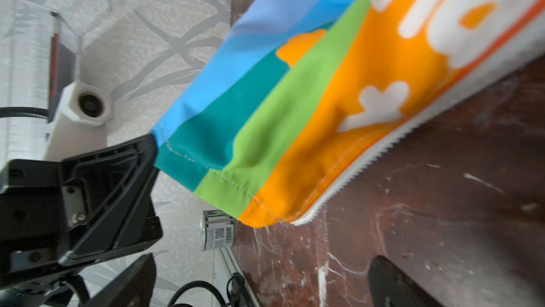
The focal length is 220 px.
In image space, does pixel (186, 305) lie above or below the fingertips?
In the frame, pixel (186, 305) is below the fingertips.

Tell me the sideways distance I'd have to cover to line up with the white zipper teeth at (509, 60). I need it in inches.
The TCP must translate sideways to align with the white zipper teeth at (509, 60), by 3.9 inches right.

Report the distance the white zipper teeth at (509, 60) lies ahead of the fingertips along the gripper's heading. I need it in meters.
Measured along the approach axis, the fingertips are short of the white zipper teeth at (509, 60) by 0.026 meters.

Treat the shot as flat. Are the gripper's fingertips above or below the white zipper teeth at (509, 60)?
The gripper's fingertips appear below the white zipper teeth at (509, 60) in the shot.

